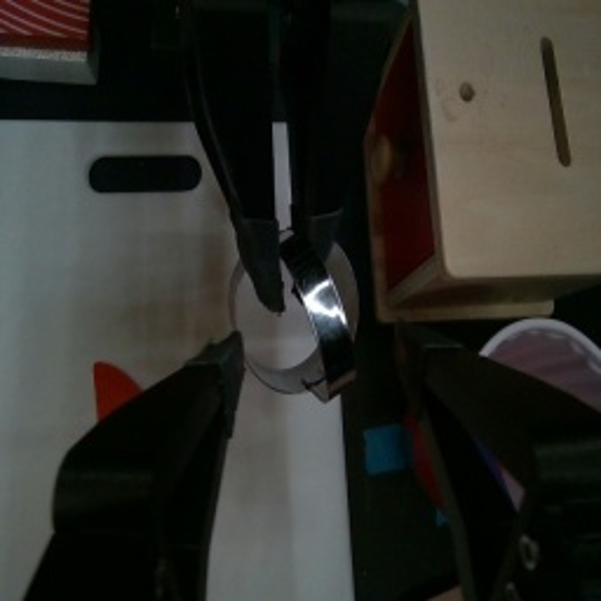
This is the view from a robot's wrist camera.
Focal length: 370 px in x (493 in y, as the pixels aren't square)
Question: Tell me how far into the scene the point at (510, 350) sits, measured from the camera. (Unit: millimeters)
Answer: Looks like 203 mm.

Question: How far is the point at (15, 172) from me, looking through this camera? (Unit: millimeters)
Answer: I'd estimate 256 mm.

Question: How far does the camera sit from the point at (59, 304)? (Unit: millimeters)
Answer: About 246 mm from the camera.

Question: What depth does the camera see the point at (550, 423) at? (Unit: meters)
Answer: It's roughly 0.08 m from the lens.

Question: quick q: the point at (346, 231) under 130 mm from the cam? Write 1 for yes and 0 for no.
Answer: 0

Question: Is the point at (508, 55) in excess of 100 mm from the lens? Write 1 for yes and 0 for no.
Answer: 1

